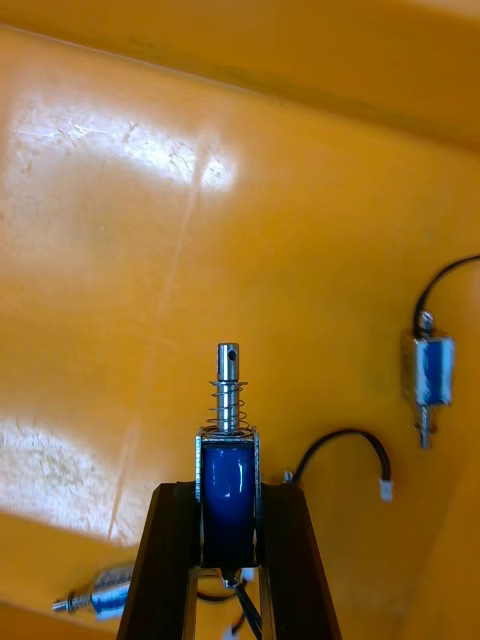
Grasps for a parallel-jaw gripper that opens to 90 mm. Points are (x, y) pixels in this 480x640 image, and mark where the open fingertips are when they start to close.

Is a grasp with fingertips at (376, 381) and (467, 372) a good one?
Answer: Yes

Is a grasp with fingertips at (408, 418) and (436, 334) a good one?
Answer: No

